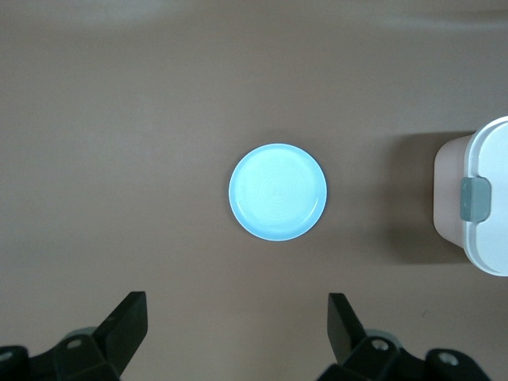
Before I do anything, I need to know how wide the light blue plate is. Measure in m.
about 0.186 m
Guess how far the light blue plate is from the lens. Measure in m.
about 0.596 m
